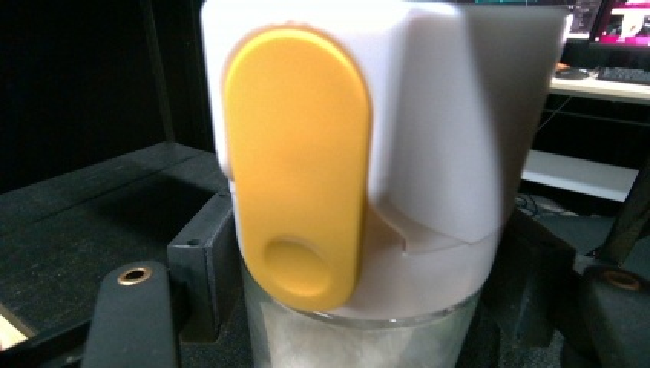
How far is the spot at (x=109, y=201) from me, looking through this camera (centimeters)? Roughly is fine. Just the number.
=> 53
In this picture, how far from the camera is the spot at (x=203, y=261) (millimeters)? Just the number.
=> 68
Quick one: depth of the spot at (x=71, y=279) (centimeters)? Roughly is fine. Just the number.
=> 37
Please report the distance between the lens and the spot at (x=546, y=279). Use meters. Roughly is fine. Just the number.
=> 0.07
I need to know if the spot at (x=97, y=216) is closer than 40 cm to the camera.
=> no
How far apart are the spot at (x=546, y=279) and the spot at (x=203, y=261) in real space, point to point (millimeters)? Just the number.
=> 71
